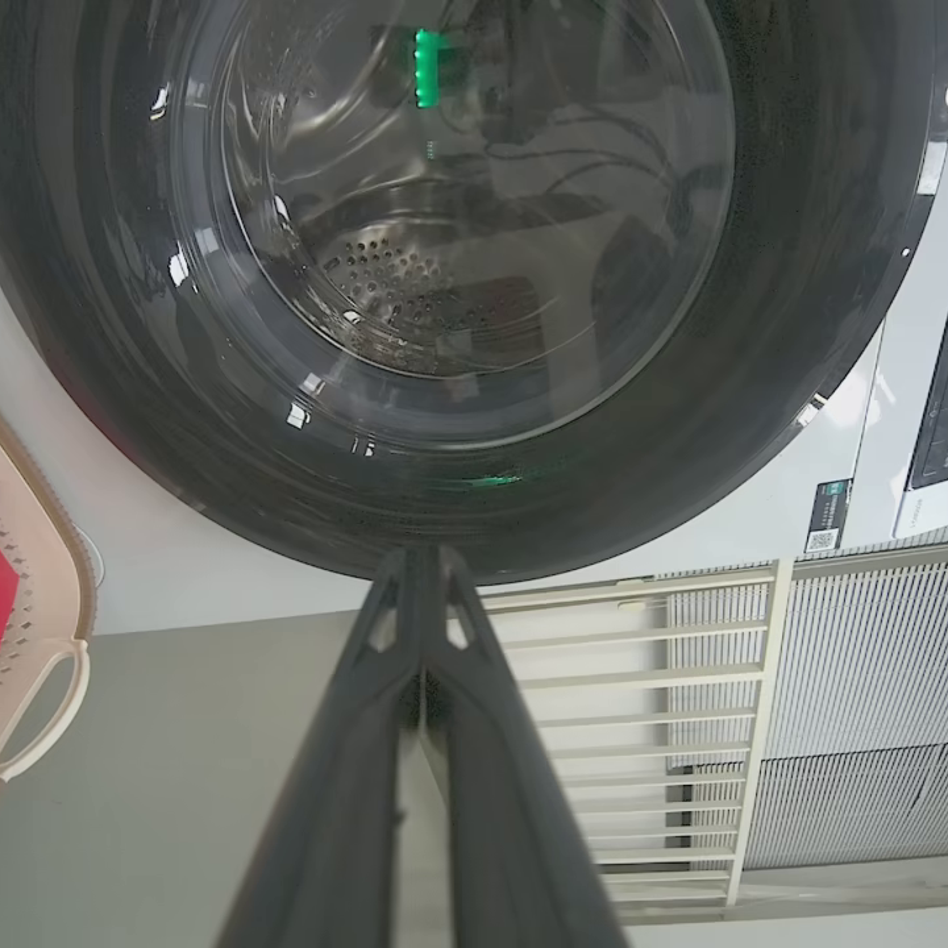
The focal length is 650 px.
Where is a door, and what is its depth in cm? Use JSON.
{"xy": [103, 342], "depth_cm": 38.9}
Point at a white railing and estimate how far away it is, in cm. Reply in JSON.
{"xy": [631, 684], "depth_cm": 208.2}
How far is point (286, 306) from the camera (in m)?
0.441
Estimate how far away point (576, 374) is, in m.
0.421
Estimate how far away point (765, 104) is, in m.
0.311
